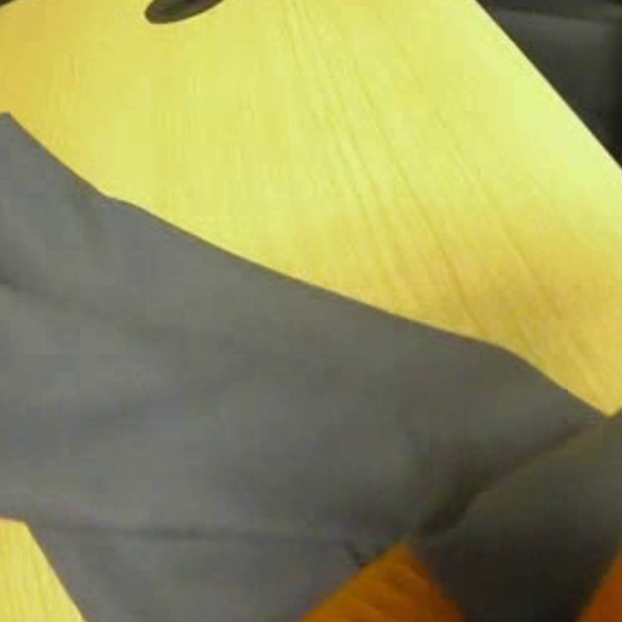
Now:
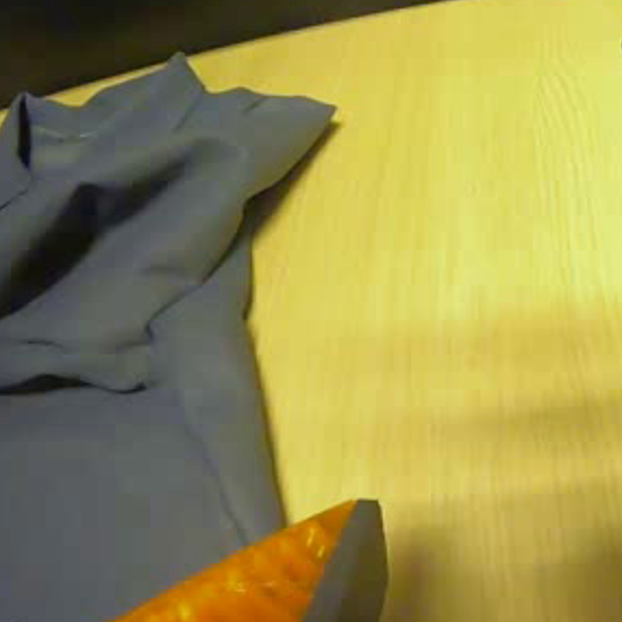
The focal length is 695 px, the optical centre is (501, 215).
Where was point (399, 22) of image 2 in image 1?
out of view
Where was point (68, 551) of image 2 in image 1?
out of view
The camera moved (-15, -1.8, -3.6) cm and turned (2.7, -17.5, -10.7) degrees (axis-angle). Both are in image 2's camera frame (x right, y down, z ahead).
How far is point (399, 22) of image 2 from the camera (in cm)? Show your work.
Match in image 1: out of view, so can't triangulate
Depth ≈ 54.1 cm
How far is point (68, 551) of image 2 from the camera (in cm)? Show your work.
Match in image 1: out of view, so can't triangulate
Depth ≈ 20.7 cm
